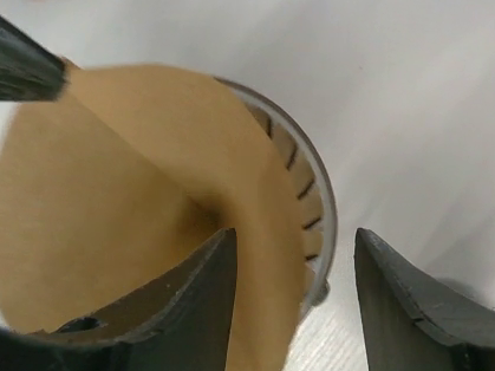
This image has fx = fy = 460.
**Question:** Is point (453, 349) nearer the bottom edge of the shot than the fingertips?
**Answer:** yes

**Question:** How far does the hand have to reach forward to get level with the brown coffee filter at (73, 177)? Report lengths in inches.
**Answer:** 0.9

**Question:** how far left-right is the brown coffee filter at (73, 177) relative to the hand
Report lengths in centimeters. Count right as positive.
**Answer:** -7.7

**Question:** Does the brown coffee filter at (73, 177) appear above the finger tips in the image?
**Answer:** yes

